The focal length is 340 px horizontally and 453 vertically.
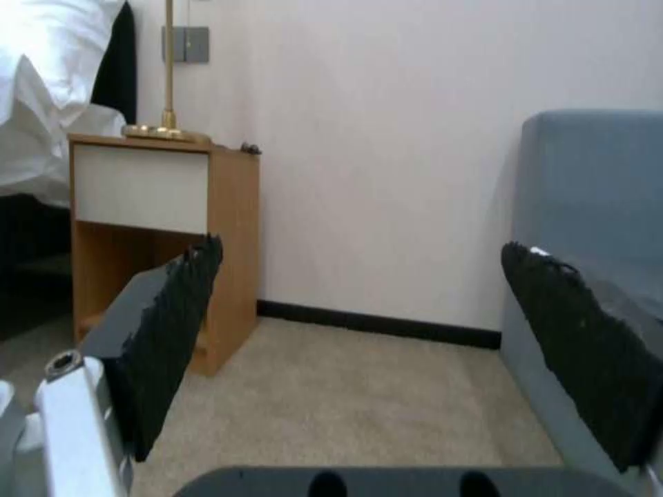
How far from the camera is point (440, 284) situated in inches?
44.27

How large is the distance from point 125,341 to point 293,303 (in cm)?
114.1

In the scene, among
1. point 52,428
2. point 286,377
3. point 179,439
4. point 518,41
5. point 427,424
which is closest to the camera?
point 52,428

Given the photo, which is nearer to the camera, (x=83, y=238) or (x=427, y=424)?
(x=427, y=424)

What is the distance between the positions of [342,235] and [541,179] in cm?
60.1

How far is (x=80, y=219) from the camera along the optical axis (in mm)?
858

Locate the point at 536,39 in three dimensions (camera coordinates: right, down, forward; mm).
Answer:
(625, -480, 1024)

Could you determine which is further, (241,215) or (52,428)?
(241,215)

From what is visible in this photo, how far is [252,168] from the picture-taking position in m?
1.039

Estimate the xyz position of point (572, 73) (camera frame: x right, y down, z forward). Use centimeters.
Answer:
(72.7, -39.9, 101.6)

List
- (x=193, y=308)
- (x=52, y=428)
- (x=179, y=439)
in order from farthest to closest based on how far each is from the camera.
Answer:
(x=179, y=439)
(x=193, y=308)
(x=52, y=428)

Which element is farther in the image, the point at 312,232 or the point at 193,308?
the point at 312,232

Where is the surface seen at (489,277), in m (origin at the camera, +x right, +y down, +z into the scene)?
(0.513, 0.070, 1.100)

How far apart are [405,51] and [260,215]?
0.620 m

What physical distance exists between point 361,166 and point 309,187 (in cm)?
18.8

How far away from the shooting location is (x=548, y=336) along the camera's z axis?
3.99 inches

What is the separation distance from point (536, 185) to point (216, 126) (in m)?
1.042

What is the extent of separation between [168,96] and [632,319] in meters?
1.077

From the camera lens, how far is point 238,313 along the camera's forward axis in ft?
3.255

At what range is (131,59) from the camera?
3.962ft

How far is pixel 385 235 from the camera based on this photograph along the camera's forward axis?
113.9cm

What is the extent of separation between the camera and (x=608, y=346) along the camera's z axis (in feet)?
0.267

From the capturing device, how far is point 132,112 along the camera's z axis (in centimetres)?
122.4
